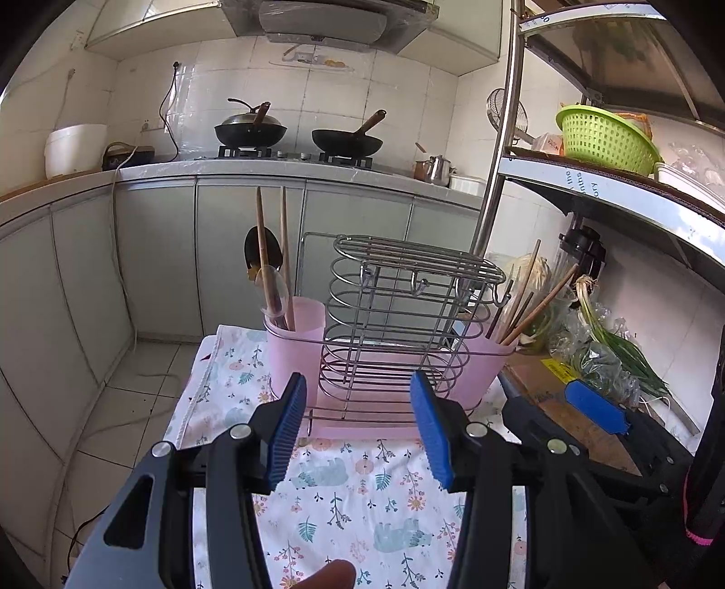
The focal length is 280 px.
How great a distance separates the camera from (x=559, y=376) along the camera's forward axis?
18.06 inches

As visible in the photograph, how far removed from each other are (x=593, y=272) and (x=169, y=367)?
142.8cm

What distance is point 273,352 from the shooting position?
25.8 cm

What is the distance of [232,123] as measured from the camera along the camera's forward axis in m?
0.842

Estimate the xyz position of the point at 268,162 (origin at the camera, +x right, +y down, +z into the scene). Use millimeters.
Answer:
(-305, -480, 796)

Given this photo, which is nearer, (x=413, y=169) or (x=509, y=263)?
(x=509, y=263)

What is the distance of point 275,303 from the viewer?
10.02 inches

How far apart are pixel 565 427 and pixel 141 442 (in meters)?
1.100

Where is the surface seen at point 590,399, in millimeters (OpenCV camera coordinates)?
(161, 64, 138)

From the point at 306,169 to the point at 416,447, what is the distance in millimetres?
858

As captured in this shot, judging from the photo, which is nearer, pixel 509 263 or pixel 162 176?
pixel 509 263

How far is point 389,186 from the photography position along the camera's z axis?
0.924m

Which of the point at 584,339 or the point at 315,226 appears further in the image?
the point at 315,226

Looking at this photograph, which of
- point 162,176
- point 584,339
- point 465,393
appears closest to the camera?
point 465,393

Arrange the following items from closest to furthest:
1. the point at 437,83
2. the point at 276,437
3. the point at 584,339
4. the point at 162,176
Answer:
the point at 276,437, the point at 584,339, the point at 162,176, the point at 437,83

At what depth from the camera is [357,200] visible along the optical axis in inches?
36.77

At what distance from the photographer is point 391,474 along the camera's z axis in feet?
0.944

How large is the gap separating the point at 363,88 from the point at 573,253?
4.323ft

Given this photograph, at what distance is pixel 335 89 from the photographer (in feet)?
3.733

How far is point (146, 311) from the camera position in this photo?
3.090 feet

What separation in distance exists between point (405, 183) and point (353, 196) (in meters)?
0.197

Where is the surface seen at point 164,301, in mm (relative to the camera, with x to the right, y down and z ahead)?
(-805, -29, 942)

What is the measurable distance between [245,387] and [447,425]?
344 mm
